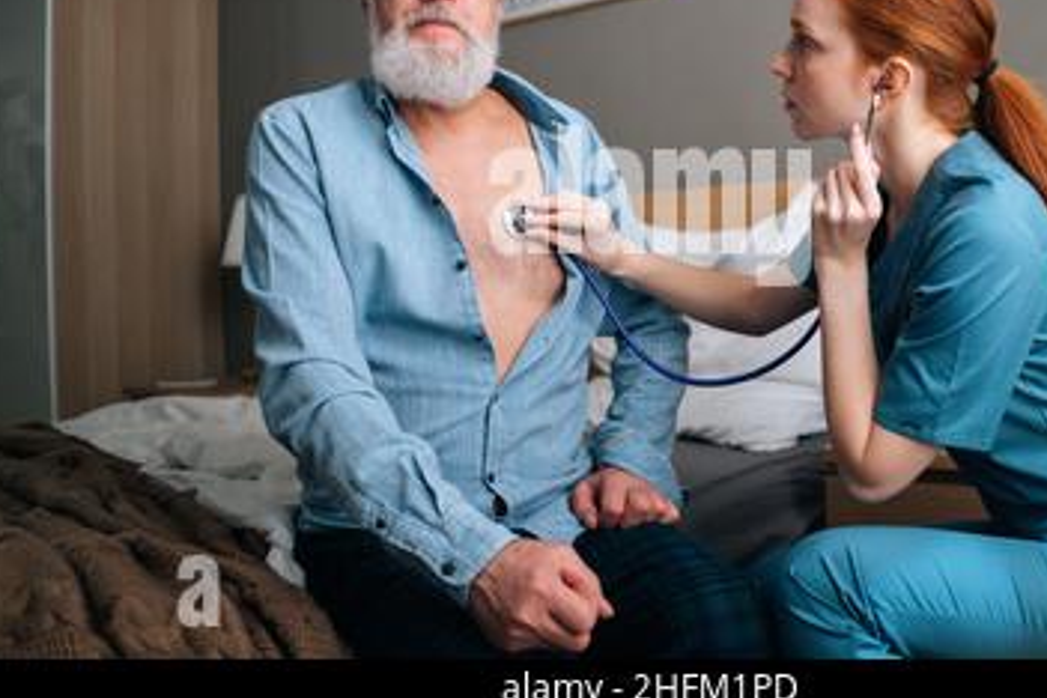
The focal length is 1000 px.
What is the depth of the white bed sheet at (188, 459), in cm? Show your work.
Edge pixels: (58, 423), (302, 586)
Physical span ≈ 43.9 cm
Apparent span = √((302 − 58)² + (586 − 423)²) = 293 px
Distance from the camera = focal length × physical span ÷ apparent span = 1000 × 43.9 ÷ 293 = 149.8 cm
